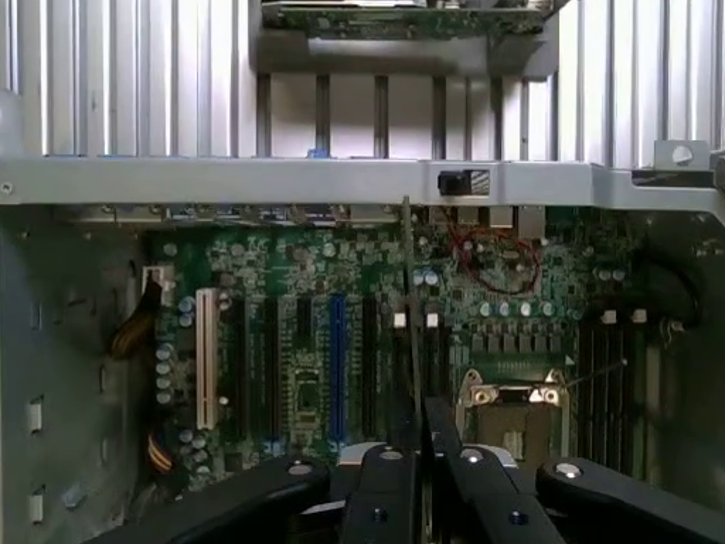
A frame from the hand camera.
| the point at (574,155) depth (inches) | 15.2 |
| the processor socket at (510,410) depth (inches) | 14.5 |
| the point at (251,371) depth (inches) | 14.2 |
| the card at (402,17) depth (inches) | 12.1 |
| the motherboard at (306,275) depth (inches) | 14.2 |
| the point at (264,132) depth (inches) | 14.9 |
